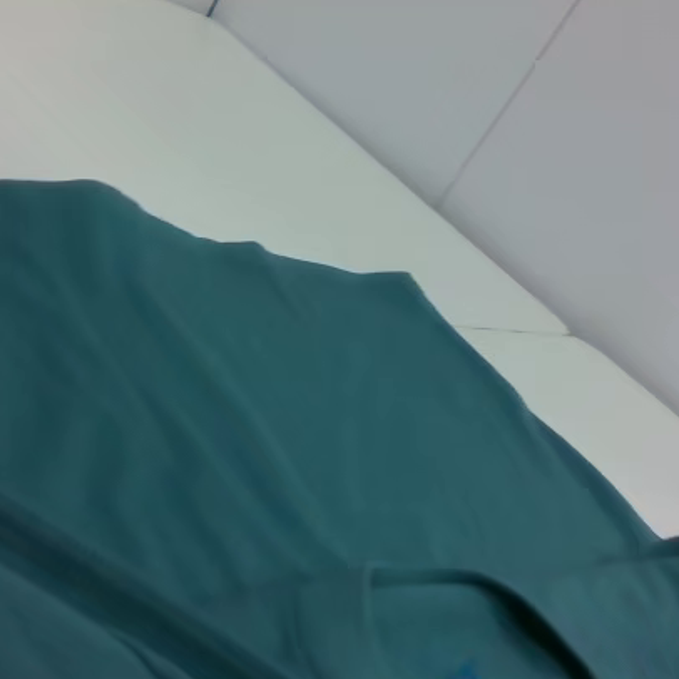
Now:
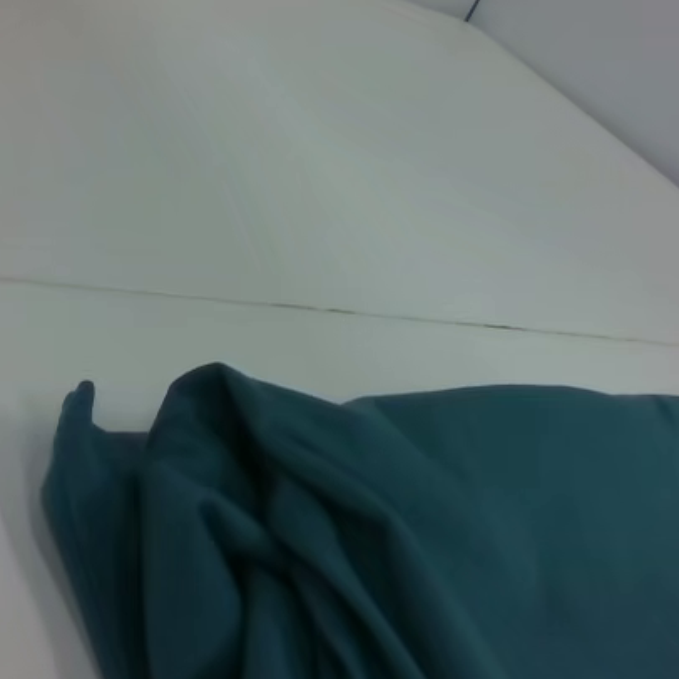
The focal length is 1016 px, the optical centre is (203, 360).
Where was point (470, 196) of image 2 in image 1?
[201, 183]
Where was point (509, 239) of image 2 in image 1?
[234, 224]
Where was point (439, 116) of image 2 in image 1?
[176, 106]
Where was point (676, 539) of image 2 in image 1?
[360, 489]
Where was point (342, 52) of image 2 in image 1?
[82, 41]
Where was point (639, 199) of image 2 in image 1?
[361, 189]
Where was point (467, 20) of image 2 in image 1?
[208, 16]
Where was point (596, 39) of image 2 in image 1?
[326, 39]
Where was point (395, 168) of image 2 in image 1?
[128, 154]
